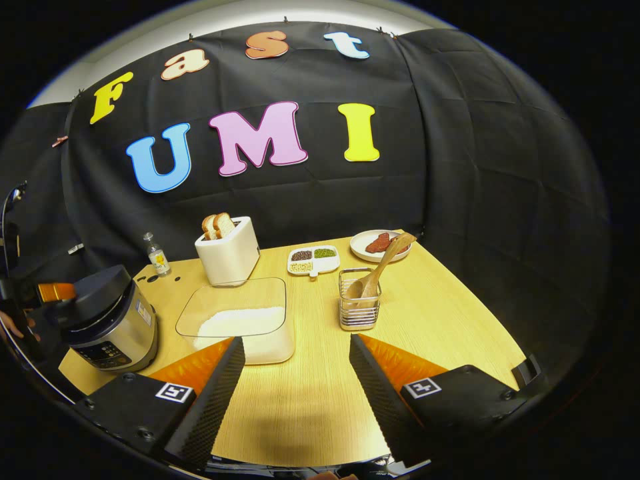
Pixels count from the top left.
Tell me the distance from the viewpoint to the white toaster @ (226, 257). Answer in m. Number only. 0.525
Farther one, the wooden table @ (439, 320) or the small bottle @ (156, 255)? small bottle
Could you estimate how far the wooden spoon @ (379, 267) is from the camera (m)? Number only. 0.379
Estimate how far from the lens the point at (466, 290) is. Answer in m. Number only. 0.425
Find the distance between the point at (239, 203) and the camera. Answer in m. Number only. 0.793
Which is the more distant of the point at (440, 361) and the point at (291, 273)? point at (291, 273)
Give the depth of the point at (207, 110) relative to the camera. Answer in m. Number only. 0.604
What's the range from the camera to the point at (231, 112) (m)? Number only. 0.634
